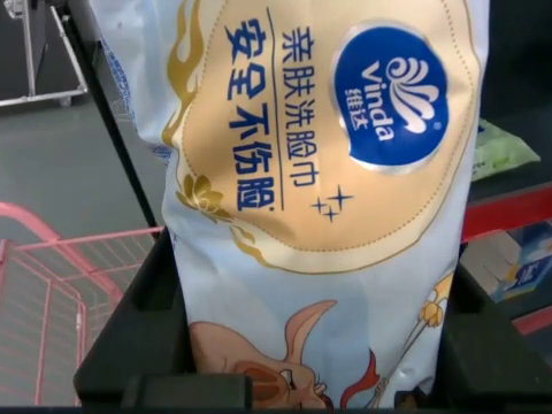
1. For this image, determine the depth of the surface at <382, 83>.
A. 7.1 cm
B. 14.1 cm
A.
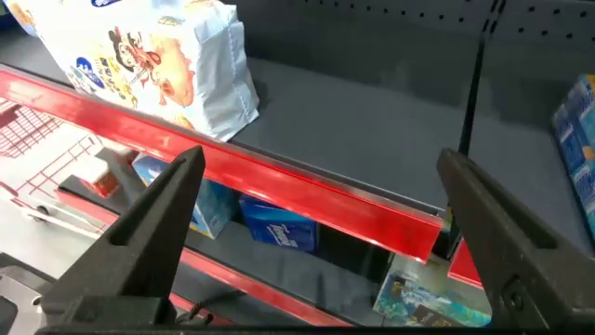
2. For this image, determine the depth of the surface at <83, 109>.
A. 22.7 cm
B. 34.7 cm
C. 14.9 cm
B.
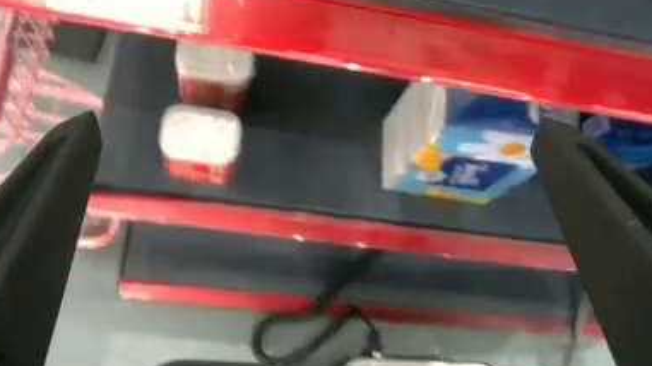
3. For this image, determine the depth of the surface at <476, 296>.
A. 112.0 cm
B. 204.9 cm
A.
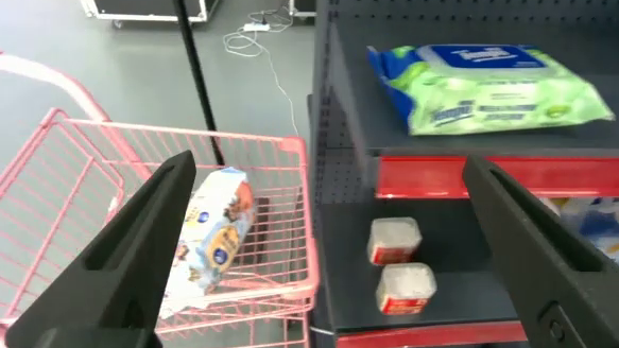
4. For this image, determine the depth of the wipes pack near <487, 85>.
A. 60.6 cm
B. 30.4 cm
B.
